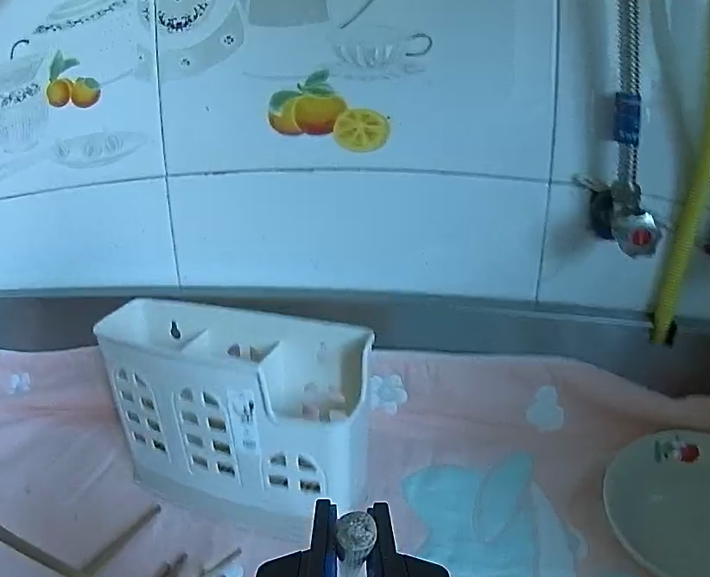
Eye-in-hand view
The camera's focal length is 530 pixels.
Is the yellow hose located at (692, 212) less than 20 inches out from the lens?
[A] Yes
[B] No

[A]

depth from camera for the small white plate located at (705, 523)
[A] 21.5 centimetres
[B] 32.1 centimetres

[B]

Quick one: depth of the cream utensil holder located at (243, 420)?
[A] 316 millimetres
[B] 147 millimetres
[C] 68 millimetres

[A]

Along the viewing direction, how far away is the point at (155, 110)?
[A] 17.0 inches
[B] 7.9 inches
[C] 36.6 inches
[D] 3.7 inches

[A]

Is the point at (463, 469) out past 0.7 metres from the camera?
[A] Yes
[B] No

[B]

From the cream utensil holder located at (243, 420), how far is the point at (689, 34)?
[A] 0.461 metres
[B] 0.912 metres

[A]

